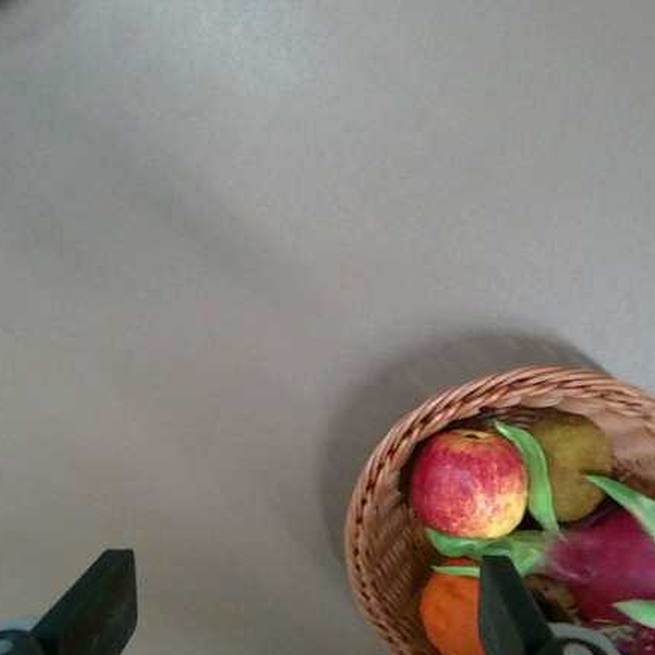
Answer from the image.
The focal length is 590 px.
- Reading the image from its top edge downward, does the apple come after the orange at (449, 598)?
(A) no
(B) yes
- (A) no
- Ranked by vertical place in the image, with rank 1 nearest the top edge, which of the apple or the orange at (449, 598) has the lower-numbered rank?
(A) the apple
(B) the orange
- (A) the apple
